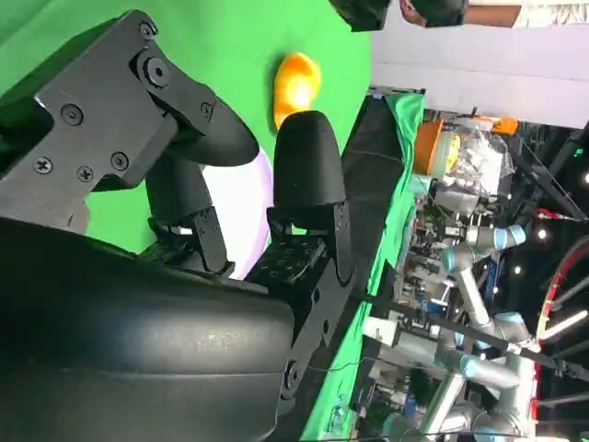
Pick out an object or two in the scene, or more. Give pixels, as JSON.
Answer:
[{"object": "plate", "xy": [241, 207]}]

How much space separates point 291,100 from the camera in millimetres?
438

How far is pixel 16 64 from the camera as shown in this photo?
0.20 meters
